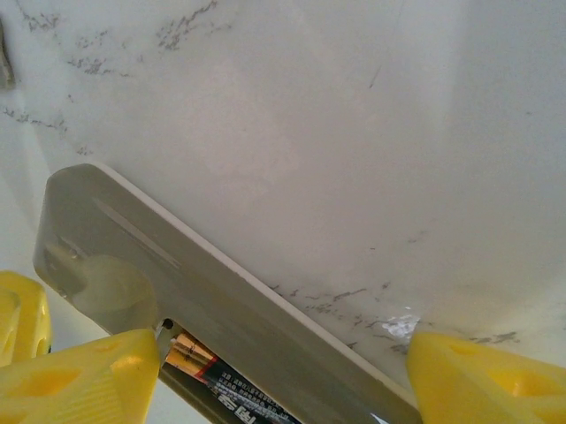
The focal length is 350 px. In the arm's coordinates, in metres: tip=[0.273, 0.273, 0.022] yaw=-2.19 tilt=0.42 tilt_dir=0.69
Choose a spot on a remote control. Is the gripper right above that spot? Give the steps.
Remote control: pixel (178, 266)
Going straight down, the gripper lands at: (285, 349)
Error right in the image ≈ -0.029 m
Error up in the image ≈ 0.021 m
Image right, in the arm's axes = (cos(yaw), sin(yaw)) = (cos(-2.19), sin(-2.19)) = (-0.580, -0.814)
Image up, in the arm's axes = (-sin(yaw), cos(yaw)) = (0.814, -0.580)
Move = error right × image right + error up × image up = -0.029 × (-0.580, -0.814) + 0.021 × (0.814, -0.580) = (0.034, 0.011) m
Goal = tip + move = (0.273, 0.273) + (0.034, 0.011) = (0.307, 0.284) m
Distance to move = √(0.034² + 0.011²) = 0.036 m
Lined up (within 0.02 m)? 0.036 ≥ 0.02, so no
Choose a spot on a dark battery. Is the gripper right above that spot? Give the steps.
Dark battery: pixel (225, 389)
Going straight down, the gripper lands at: (285, 349)
Error right in the image ≈ -0.013 m
Error up in the image ≈ -0.012 m
Image right, in the arm's axes = (cos(yaw), sin(yaw)) = (cos(-2.19), sin(-2.19)) = (-0.580, -0.814)
Image up, in the arm's axes = (-sin(yaw), cos(yaw)) = (0.814, -0.580)
Move = error right × image right + error up × image up = -0.013 × (-0.580, -0.814) + (-0.012) × (0.814, -0.580) = (-0.002, 0.018) m
Goal = tip + move = (0.273, 0.273) + (-0.002, 0.018) = (0.271, 0.291) m
Distance to move = √((-0.002)² + 0.018²) = 0.018 m
Lined up (within 0.02 m)? 0.018 < 0.02, so yes
